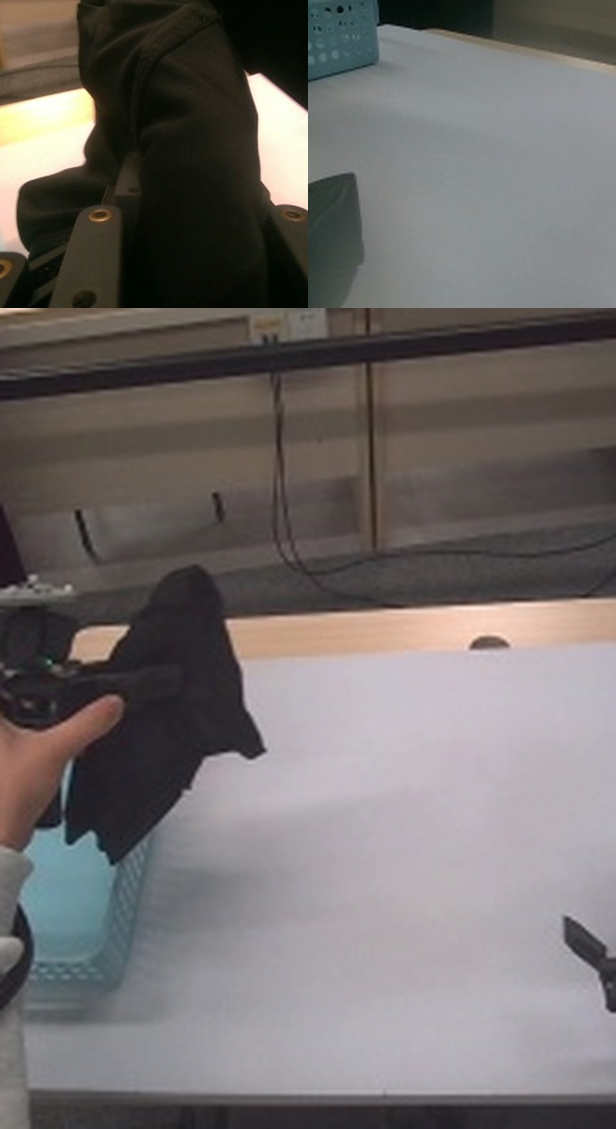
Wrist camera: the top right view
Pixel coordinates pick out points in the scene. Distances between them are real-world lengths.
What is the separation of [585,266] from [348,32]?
388 mm

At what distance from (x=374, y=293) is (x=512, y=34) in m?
1.720

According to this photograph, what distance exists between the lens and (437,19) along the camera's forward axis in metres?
1.238

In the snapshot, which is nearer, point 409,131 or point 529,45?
point 409,131

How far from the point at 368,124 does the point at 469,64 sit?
0.610 feet

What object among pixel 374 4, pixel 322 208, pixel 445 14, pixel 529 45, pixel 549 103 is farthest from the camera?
pixel 529 45

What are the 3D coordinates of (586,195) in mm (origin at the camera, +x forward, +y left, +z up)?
(260, -83, -27)

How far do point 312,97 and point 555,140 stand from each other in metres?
0.253

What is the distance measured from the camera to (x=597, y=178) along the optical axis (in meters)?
0.276

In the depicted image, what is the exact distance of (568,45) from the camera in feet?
5.340

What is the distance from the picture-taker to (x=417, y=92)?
43.1cm

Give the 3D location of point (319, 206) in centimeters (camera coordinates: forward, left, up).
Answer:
(7.9, 2.6, -1.0)

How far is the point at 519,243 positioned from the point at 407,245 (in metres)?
0.063

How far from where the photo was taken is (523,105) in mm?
392

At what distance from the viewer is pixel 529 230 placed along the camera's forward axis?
0.233m

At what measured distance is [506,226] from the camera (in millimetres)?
238

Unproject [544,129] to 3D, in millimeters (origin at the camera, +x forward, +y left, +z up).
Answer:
(345, -72, 21)

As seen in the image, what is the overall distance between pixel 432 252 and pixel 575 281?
0.078 meters

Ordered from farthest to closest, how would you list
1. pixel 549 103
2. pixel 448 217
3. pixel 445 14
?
pixel 445 14, pixel 549 103, pixel 448 217

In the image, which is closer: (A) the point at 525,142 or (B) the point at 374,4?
(A) the point at 525,142

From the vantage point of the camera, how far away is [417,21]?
1.178 m

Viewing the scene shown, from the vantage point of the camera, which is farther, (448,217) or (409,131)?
(409,131)

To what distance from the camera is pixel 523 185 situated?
0.900 ft
